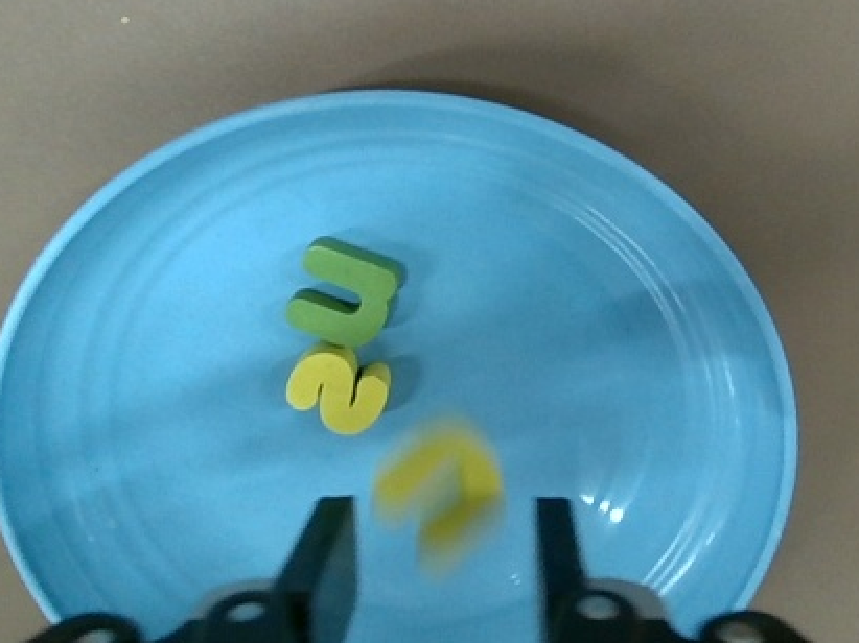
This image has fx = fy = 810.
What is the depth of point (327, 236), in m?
0.196
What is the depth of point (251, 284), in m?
0.199
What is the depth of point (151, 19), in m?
0.184
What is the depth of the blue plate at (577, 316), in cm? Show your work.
Physical span ~ 19.0 cm
Edge pixels: (34, 265), (772, 552)
Span in the image = sqrt((772 - 34)**2 + (552 - 265)**2) = 792 px
Distance = focal length * physical span / span in the image = 810 * 19.0 / 792 = 19.4 cm
